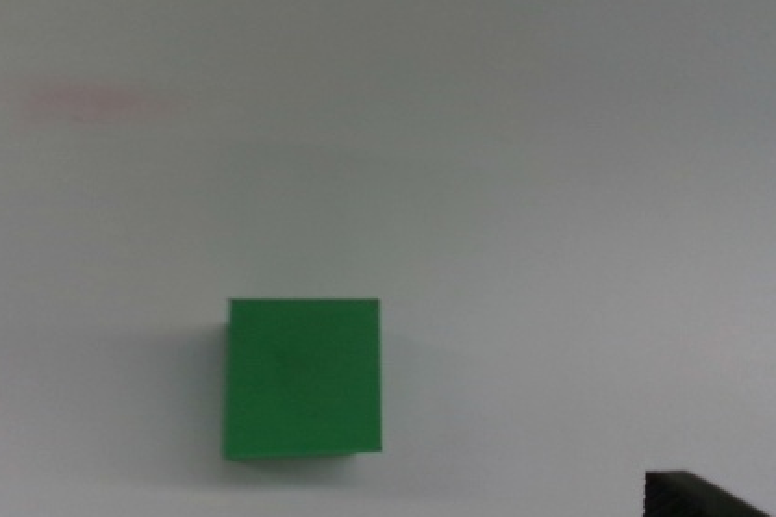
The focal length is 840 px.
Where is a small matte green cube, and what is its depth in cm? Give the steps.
Position in the image: (304, 343)
Edges: (302, 301), (302, 456)
Apparent span = 456 − 301 = 155 px
Real span ≈ 4.7 cm
Distance from the camera = focal length × real span ÷ apparent span = 840 × 4.7 ÷ 155 = 25.5 cm
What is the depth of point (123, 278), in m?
0.312
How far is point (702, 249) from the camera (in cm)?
34.2
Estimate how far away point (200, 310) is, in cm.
31.3
